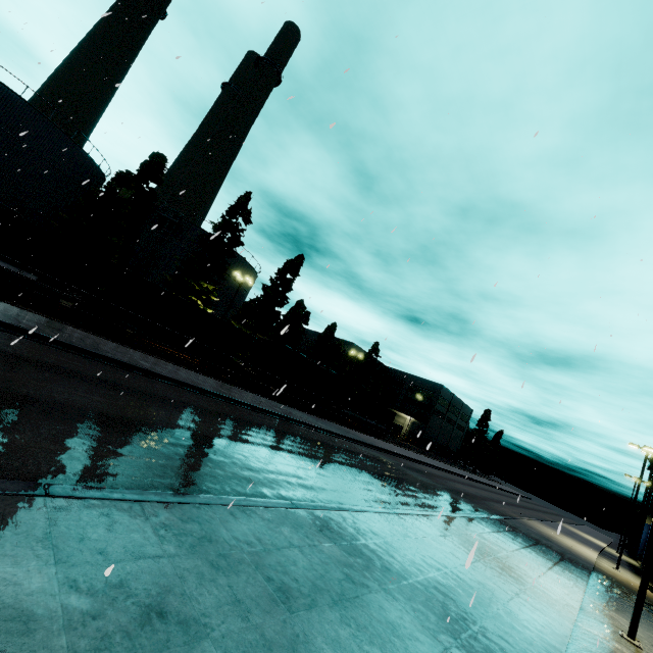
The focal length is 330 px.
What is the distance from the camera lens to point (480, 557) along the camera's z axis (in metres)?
10.9

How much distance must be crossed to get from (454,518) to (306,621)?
13.5m

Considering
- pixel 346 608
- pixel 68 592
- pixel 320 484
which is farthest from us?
pixel 320 484

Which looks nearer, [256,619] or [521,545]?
[256,619]

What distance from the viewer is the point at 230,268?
38250 mm

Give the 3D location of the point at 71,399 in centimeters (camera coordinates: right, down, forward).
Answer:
(-676, 194, 867)

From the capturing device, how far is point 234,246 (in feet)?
120

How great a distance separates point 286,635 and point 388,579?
333cm

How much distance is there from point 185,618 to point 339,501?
313 inches

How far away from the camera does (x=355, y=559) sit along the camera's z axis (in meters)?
6.60

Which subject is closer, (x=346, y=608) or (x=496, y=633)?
(x=346, y=608)

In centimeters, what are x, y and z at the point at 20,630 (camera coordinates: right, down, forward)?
(-250, 248, 267)

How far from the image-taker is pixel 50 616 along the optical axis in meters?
2.87

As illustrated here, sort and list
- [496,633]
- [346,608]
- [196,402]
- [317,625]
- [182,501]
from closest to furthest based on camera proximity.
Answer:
[317,625] < [346,608] < [182,501] < [496,633] < [196,402]

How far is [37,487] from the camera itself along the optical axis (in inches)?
171

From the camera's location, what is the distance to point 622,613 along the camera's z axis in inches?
516

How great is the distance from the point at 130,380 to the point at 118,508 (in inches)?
405

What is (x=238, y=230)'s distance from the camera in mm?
35719

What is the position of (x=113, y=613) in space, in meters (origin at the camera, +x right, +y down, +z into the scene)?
(-2.06, 2.78, 3.16)

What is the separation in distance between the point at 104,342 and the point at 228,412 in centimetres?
827

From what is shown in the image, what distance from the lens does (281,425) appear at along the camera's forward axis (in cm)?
1973

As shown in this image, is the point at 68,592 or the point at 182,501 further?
the point at 182,501

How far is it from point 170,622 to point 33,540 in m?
1.76
